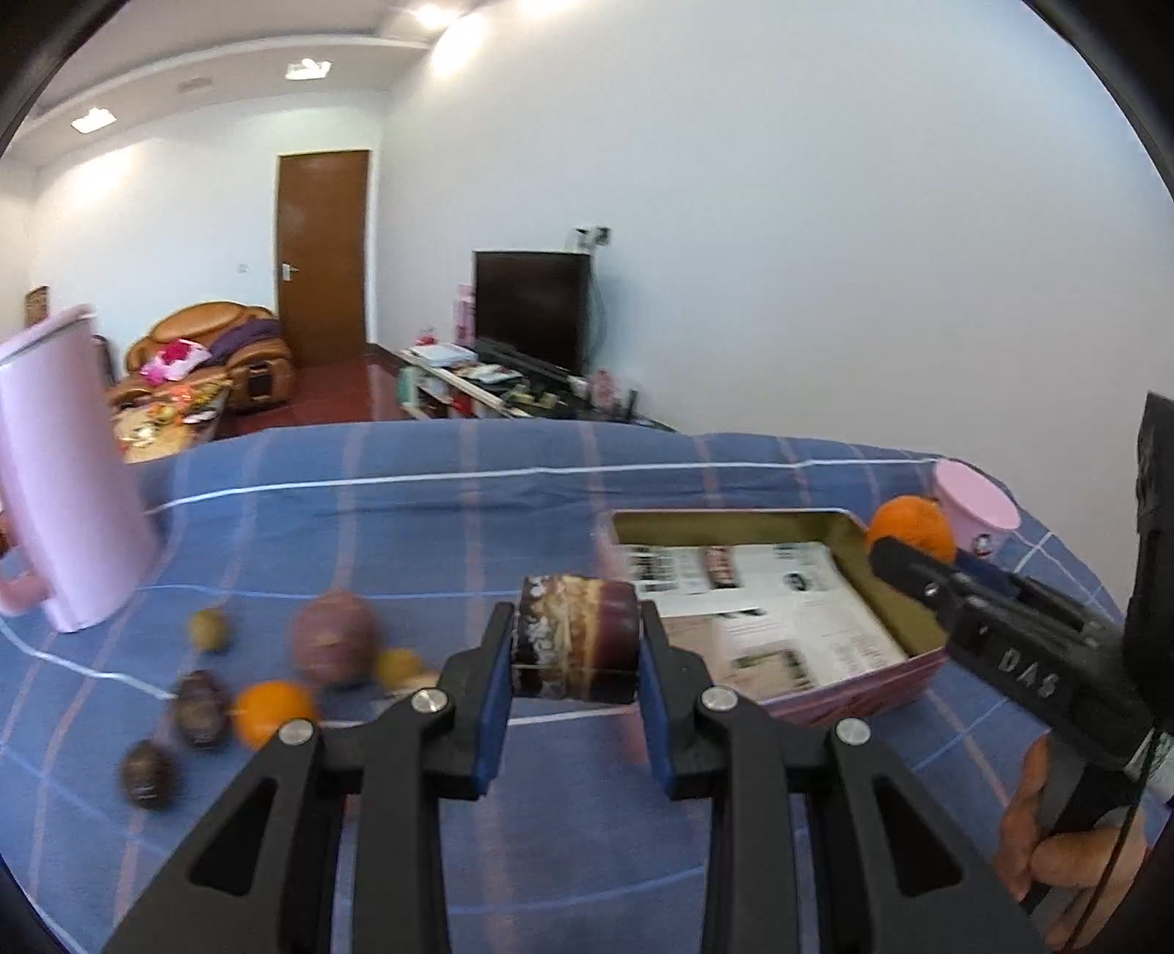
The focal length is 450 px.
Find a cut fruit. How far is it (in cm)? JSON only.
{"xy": [574, 637], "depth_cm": 10.2}
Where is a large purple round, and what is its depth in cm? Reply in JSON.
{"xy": [334, 646], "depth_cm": 17.7}
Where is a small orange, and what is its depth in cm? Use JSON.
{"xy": [273, 712], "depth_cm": 14.9}
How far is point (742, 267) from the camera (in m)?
1.093
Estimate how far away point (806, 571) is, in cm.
30.9
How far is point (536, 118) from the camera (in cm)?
148.2
